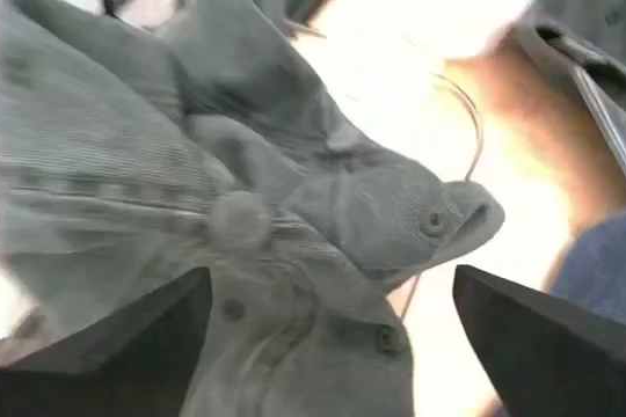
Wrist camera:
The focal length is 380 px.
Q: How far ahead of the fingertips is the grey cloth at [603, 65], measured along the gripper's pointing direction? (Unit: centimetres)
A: Roughly 16.4 cm.
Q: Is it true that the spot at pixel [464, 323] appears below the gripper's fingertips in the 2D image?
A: Yes.
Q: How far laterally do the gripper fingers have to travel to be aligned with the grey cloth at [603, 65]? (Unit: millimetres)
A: 191 mm right.
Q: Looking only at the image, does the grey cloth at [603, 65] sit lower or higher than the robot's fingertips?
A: Higher.
